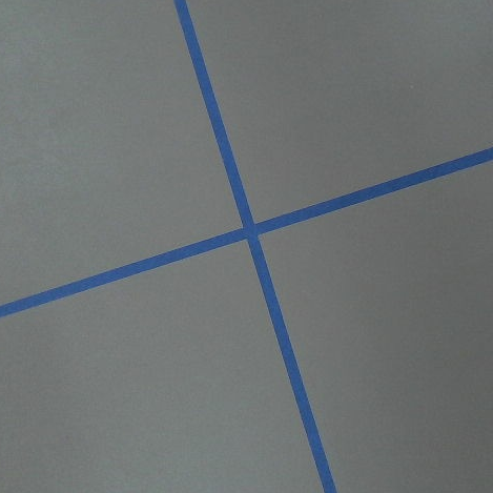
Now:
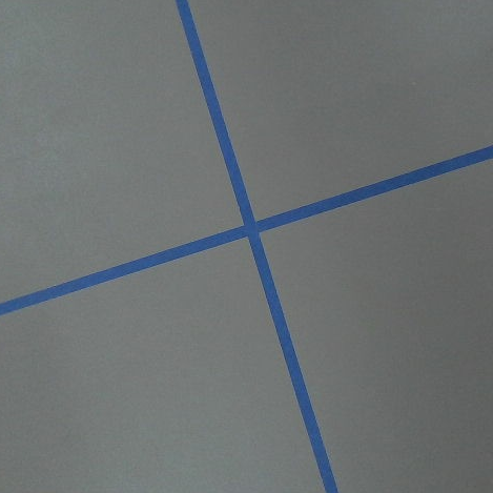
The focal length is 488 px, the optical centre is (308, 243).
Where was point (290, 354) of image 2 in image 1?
[289, 356]
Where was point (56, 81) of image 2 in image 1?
[56, 84]
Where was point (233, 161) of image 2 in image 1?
[233, 163]
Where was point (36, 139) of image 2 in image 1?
[36, 141]
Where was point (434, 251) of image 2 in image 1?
[433, 253]
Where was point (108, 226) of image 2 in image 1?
[108, 228]
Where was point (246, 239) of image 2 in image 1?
[245, 241]
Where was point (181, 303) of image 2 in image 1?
[181, 305]
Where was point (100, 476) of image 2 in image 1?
[100, 478]
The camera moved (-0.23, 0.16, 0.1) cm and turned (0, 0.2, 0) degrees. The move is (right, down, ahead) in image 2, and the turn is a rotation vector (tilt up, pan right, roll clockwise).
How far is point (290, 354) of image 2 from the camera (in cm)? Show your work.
Match in image 1: (289, 356)
Lens distortion: small
Without the rotation = (289, 356) rotated by (0, -0.2, 0) degrees = (287, 356)
Disparity in x = 287 − 290 = -3 px, too small to triangulate
Estimated depth ≈ 41.7 cm
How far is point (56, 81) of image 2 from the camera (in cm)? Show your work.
Match in image 1: (56, 84)
Lens distortion: small
Without the rotation = (56, 84) rotated by (0, -0.2, 0) degrees = (54, 84)
Disparity in y = 84 − 81 = 3 px, too small to triangulate
Estimated depth ≈ 43.4 cm
